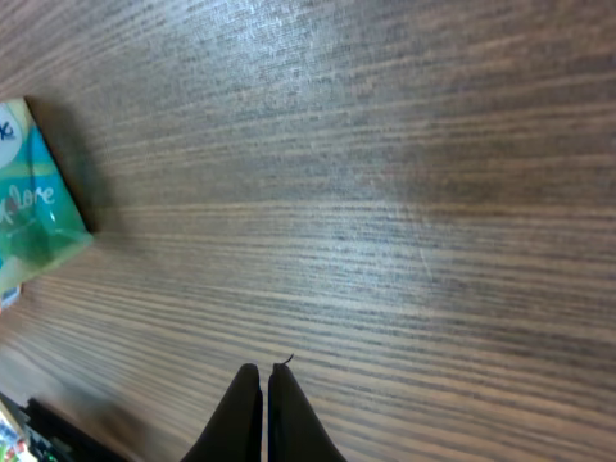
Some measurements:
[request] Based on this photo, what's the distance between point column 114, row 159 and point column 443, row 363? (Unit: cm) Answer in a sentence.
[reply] Point column 114, row 159 and point column 443, row 363 are 13.7 centimeters apart.
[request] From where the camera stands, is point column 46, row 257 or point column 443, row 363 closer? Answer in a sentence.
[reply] Between point column 46, row 257 and point column 443, row 363, the one closer to the camera is point column 443, row 363.
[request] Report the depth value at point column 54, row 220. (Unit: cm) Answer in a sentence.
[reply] From where the picture was taken, point column 54, row 220 is about 17.9 centimeters away.
